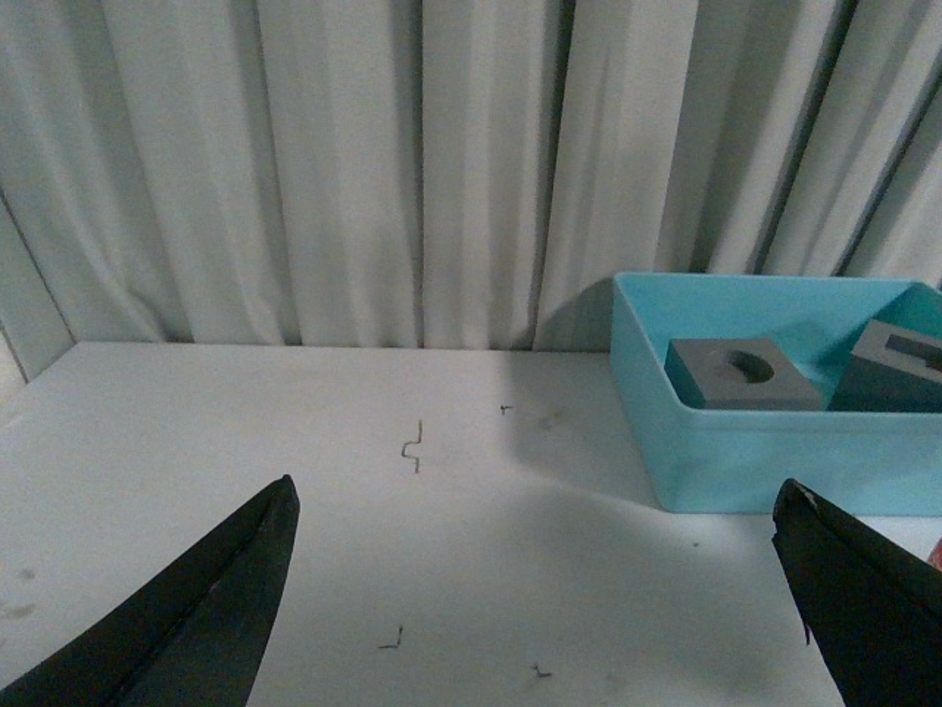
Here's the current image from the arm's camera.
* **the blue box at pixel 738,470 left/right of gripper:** right
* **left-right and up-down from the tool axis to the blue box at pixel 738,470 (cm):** right 18, down 20
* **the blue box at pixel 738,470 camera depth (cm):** 41
